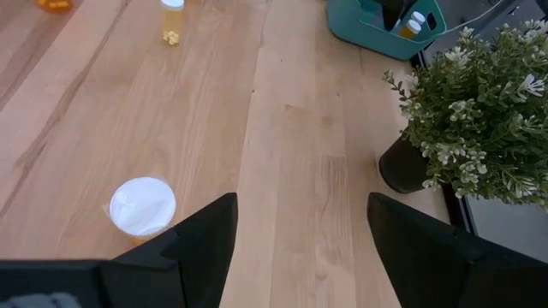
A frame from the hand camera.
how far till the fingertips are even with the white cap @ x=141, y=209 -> 78 mm
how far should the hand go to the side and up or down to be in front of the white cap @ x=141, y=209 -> 107 mm left and 51 mm down
